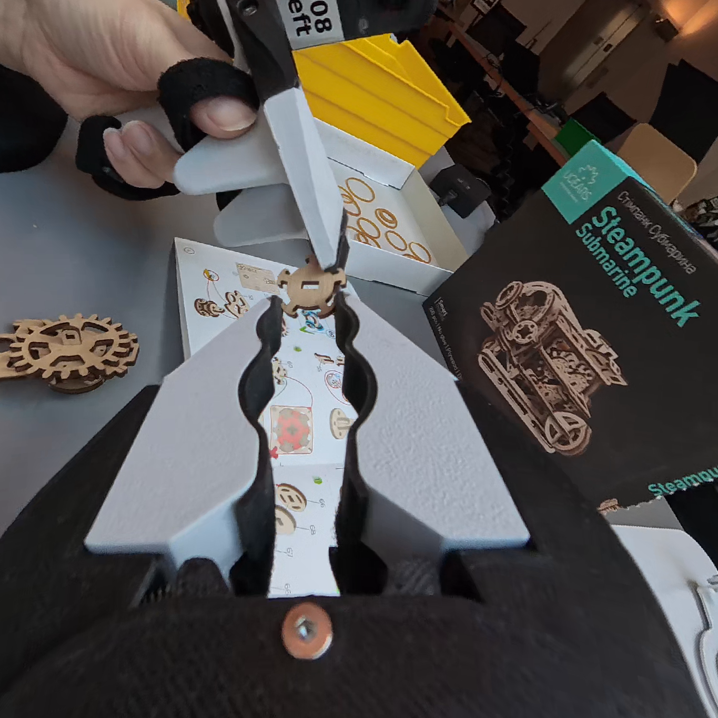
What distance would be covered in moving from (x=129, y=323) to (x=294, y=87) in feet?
0.455

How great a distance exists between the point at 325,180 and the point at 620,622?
14.0 centimetres

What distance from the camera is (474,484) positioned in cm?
7.6

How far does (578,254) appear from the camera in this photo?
28.2 cm

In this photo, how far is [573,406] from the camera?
0.274 meters

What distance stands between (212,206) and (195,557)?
0.942 feet

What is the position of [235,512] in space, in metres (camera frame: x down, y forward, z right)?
(0.025, 0.069, -0.021)

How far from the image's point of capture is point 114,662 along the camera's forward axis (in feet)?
0.153

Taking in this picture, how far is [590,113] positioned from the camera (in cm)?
311.6

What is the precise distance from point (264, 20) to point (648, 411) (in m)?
0.257

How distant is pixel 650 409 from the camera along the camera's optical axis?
243 mm

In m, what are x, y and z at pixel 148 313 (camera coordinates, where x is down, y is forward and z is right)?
(-0.025, 0.216, -0.115)

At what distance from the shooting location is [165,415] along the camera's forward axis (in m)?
0.083

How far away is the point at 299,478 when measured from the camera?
0.215 metres

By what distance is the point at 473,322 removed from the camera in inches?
13.48

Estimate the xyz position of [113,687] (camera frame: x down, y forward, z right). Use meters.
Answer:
(0.035, 0.045, -0.027)
